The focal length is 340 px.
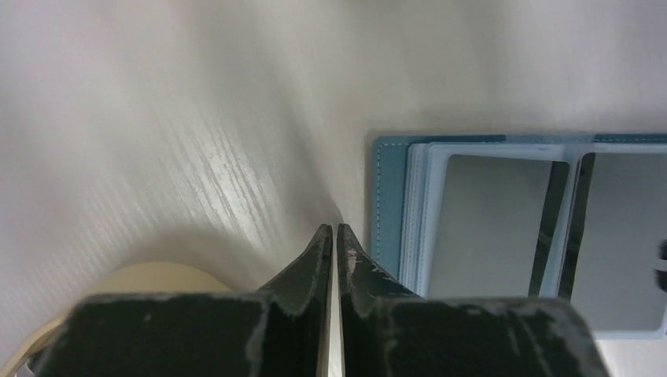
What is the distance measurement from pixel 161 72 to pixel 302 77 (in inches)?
2.16

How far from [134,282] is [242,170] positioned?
6.8 cm

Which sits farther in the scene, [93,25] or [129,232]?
[129,232]

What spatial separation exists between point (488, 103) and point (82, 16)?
0.162 meters

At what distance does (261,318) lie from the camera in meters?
0.033

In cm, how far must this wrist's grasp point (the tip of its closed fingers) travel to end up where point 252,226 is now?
3.6

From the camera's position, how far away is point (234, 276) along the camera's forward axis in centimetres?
15.4

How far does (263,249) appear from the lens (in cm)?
15.2

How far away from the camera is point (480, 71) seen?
0.140 m

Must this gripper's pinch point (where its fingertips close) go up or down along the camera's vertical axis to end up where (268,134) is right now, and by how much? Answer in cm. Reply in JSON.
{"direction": "up", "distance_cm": 4.1}

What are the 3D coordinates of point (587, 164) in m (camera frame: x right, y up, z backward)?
(0.106, 0.011, -0.143)

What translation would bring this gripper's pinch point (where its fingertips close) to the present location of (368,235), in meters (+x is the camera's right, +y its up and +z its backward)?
(0.015, -0.002, -0.005)

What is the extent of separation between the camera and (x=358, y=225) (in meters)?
0.152

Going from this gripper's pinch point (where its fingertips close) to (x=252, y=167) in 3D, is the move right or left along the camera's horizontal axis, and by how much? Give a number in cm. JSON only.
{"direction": "left", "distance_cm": 3.5}

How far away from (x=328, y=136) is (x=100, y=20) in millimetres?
96

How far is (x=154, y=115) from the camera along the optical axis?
13.5 cm

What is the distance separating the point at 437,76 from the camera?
139 mm

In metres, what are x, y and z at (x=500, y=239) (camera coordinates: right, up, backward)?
(0.071, -0.022, -0.149)

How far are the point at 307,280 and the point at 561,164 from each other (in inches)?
4.83

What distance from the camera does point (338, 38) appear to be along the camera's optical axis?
0.437 ft

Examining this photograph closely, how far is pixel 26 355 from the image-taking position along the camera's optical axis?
0.496 ft

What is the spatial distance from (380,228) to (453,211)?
0.106 ft

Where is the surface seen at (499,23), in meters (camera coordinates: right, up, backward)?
(0.065, 0.067, -0.136)
